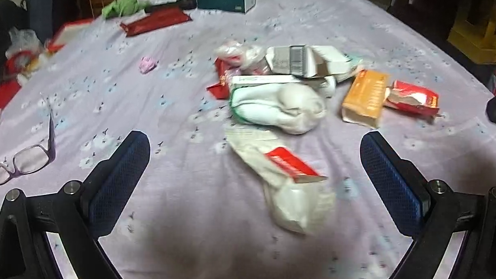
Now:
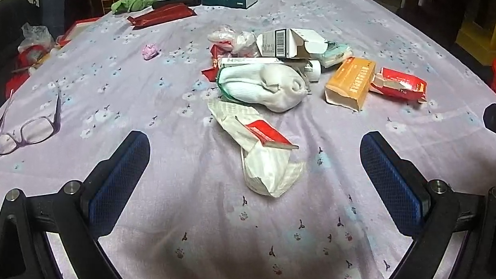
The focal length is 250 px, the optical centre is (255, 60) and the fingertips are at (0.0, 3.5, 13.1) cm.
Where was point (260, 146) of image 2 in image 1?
[291, 183]
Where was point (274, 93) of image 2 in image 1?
[294, 117]
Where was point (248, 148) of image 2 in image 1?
[275, 184]
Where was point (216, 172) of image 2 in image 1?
[238, 209]
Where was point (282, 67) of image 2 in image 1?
[301, 87]
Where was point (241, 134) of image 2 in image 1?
[267, 168]
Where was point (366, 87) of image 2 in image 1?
[382, 103]
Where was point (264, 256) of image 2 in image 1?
out of view
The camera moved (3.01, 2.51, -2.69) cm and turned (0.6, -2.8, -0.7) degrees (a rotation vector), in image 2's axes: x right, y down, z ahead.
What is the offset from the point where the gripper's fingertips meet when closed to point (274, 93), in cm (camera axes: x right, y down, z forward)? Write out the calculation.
Match in image 1: (294, 117)
Lens distortion: small
Without the rotation = (294, 117) rotated by (-0.6, 2.8, 0.7) degrees = (306, 121)
Disparity in x = 306 − 274 = 32 px
Pixels from centre = 306 − 255 = 51 px
Depth = (focal length × move right − pixels from centre × move ahead) / disparity = (250 × 3.01 − 51 × (-2.69)) / 32 = (752.5 − (-137.19)) / 32 = 889.69 / 32 = 27.8 cm
Right of the camera = (x − centre x) × depth / focal length = (274 − 255) × 27.8 / 250 = 2.1 cm
Down from the camera = (y − centre y) × depth / focal length = (93 − 60) × 27.8 / 250 = 3.7 cm
Offset = (right, down, depth) − fingertips = (2.1, 3.7, 27.8) − (0.0, 3.5, 13.1) = (2.1, 0.2, 14.7) cm
Between the fingers? no
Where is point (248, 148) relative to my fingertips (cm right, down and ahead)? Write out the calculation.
Match in image 1: (275, 184)
Lens distortion: too large to triangulate
Depth by eye ≈ 20.9 cm
Right of the camera ≈ -0.7 cm
Down from the camera ≈ 7.7 cm
Offset = (right, down, depth) − fingertips = (-0.7, 7.7, 20.9) − (0.0, 3.5, 13.1) = (-0.7, 4.2, 7.8) cm
Between the fingers? no
